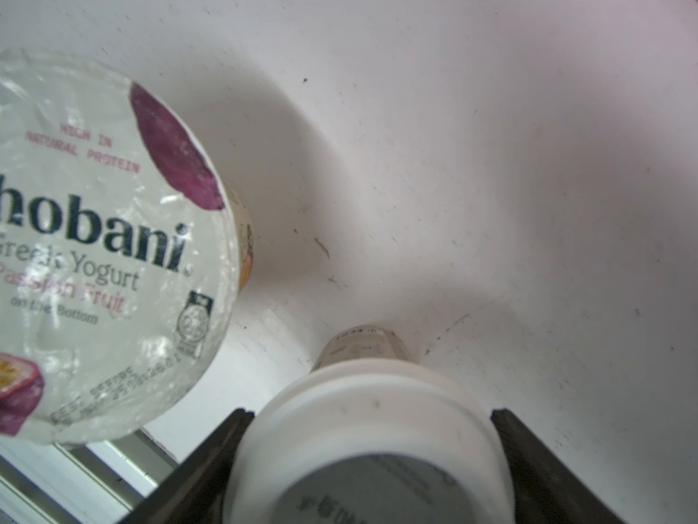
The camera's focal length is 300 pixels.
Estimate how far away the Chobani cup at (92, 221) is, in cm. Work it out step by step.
Actual size ≈ 9.2 cm
Opposite edges: (92, 62), (92, 442)
Size in pixels = 442 - 62 = 380 px
Distance = focal length * actual size / size in pixels = 300 * 9.2 / 380 = 7.3 cm
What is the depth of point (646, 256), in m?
0.14
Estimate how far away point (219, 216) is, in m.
0.08
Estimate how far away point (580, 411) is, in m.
0.15
